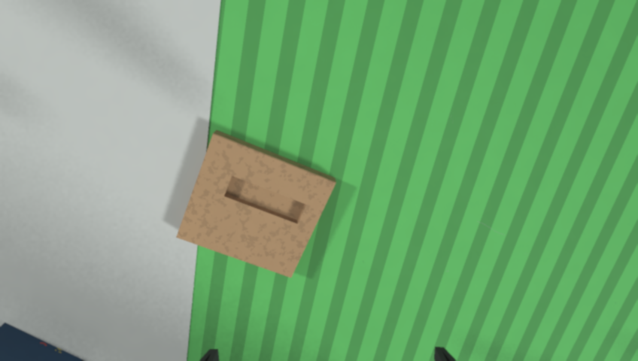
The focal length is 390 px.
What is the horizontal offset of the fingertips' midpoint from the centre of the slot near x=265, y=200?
4.2 cm.
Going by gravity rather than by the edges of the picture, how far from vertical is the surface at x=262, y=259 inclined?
90°.
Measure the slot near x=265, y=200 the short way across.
1.3 cm.
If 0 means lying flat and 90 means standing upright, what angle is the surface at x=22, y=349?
90°.
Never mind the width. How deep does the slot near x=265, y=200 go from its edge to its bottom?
0.5 cm.
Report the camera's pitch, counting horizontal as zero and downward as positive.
71°.
